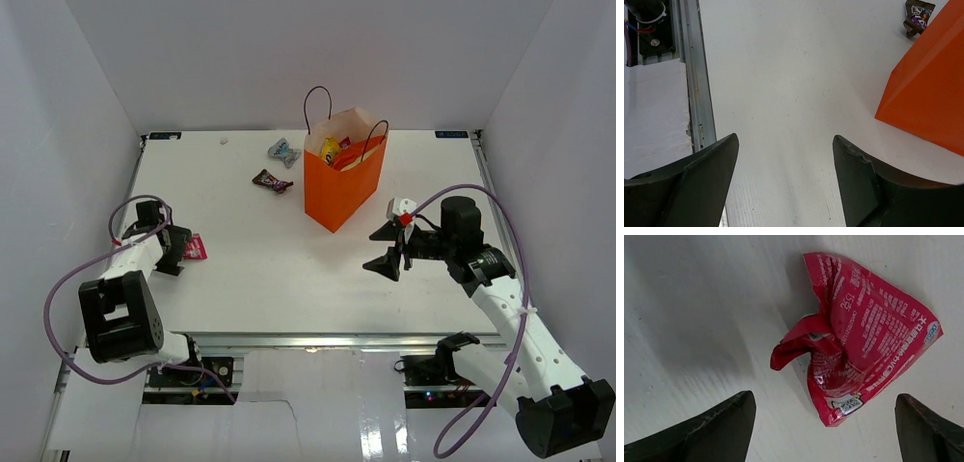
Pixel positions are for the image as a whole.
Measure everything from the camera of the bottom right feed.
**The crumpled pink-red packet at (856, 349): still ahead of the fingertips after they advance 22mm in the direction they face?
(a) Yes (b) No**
b

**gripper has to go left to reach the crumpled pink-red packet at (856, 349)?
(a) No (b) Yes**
a

